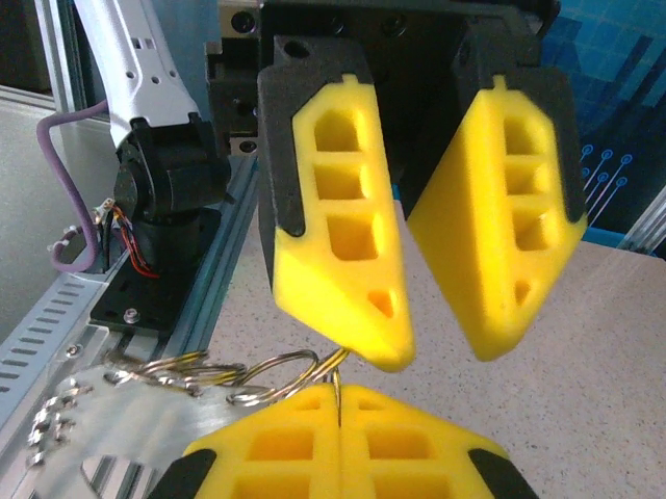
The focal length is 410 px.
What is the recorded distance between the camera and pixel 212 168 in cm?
34.5

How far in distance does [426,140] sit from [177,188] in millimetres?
254

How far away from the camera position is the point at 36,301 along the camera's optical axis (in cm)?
35.6

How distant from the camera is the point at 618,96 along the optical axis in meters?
0.62

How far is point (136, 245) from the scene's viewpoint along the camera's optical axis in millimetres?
375

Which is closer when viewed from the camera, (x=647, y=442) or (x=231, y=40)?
(x=231, y=40)

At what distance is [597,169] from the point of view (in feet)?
2.27

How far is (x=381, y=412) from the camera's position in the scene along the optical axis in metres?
0.08

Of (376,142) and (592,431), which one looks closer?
(376,142)

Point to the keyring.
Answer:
[329, 364]

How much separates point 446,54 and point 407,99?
0.66 inches

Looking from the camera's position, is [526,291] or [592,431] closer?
[526,291]

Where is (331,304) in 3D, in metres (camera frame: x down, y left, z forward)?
(0.010, 0.001, 0.085)

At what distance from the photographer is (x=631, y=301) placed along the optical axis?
57.6 centimetres

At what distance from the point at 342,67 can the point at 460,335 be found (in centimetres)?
39.9

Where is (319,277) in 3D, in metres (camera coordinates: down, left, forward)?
(0.005, 0.003, 0.083)

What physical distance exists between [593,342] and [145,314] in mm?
499

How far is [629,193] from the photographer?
719 mm
